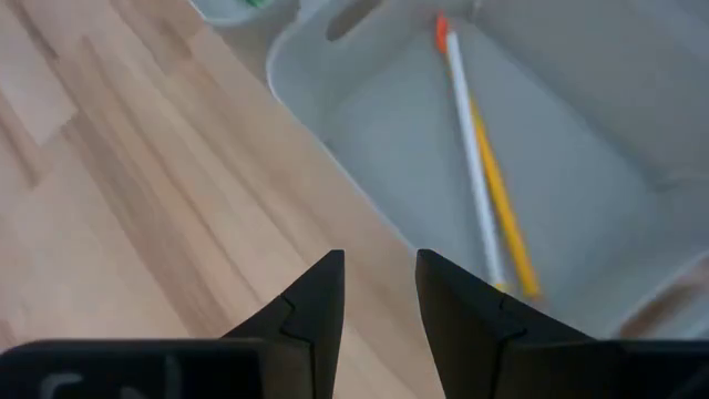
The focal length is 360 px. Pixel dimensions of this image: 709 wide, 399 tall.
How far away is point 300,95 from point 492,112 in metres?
0.12

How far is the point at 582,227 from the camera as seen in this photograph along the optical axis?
202 mm

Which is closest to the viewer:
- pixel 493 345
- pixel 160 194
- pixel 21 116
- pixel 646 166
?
pixel 493 345

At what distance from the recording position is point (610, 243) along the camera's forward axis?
0.20 metres

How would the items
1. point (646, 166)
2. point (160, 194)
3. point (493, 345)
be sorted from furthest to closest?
point (160, 194) → point (646, 166) → point (493, 345)

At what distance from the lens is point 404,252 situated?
221mm

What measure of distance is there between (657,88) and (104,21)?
0.37 metres

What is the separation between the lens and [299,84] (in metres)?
0.19

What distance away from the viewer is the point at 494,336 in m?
0.06

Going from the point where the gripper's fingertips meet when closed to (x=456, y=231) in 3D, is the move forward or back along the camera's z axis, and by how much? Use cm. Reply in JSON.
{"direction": "forward", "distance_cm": 10.5}

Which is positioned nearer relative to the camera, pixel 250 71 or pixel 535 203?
pixel 535 203

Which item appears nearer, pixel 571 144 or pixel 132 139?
pixel 571 144

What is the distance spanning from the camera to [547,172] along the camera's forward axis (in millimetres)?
210

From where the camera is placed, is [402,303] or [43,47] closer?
[402,303]

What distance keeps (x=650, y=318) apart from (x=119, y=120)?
1.203 ft

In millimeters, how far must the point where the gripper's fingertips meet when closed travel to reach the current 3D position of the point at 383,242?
115

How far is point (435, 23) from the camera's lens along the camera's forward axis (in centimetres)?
22.9

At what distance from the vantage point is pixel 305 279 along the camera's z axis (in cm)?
8.2

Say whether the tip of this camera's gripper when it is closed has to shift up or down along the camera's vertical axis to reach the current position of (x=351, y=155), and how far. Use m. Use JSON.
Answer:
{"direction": "up", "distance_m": 0.049}

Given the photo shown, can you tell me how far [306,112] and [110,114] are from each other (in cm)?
17.1

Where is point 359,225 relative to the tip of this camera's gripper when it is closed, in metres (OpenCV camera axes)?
(-0.006, -0.004, 0.119)

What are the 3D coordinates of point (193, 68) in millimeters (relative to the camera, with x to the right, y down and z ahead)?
(-118, -100, 265)

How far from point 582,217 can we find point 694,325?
0.07 meters

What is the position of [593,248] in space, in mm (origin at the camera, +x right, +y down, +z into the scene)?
(136, 26, 200)

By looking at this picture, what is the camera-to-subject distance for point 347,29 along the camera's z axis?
18.9cm

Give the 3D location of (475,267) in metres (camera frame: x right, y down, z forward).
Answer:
(0.072, 0.038, 0.209)

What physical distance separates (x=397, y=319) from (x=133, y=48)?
28.1 cm
